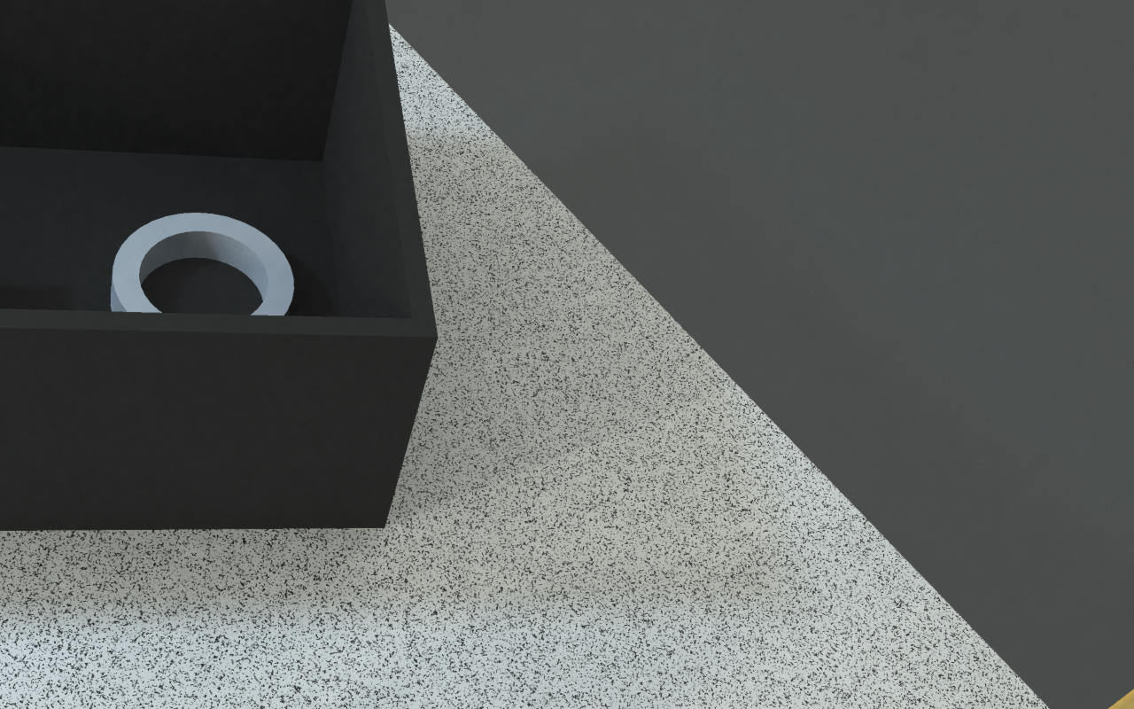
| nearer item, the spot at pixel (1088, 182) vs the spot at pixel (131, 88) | the spot at pixel (131, 88) |
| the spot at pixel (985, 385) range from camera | 2.230 m |
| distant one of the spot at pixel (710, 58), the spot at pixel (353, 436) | the spot at pixel (710, 58) |
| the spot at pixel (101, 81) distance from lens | 1.155 m |
